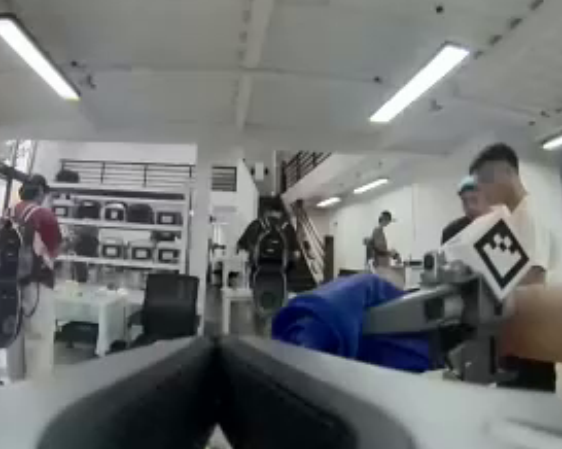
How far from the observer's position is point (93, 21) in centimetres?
176.5

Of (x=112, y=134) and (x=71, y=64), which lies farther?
(x=112, y=134)

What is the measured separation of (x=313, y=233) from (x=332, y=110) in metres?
2.558

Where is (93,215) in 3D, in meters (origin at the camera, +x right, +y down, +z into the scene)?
(-2.118, -0.070, 3.112)

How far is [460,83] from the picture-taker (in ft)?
8.920

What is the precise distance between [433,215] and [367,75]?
2.767 meters

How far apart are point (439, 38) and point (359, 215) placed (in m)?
3.646

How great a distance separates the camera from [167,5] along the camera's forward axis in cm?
174.9

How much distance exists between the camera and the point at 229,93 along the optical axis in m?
3.132

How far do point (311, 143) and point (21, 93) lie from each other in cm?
376.6

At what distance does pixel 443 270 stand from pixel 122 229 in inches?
136.94

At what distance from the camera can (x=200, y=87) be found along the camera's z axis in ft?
9.675

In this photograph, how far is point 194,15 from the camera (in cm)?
189.0

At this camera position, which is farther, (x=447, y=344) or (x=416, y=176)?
(x=416, y=176)

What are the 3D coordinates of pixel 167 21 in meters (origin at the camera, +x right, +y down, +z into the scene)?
(-0.792, -1.530, 1.921)

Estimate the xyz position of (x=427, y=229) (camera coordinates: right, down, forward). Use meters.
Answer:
(2.299, 0.108, 4.892)

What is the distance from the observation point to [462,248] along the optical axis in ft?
0.992

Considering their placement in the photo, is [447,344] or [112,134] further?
[112,134]

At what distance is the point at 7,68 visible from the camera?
2.081 meters

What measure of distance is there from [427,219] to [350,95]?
8.547ft

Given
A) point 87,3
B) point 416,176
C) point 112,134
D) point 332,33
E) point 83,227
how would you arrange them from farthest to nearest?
point 416,176
point 112,134
point 83,227
point 332,33
point 87,3

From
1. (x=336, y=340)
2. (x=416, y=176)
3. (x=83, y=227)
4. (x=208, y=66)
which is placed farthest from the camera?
(x=416, y=176)

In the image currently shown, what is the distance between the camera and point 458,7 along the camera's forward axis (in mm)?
1862
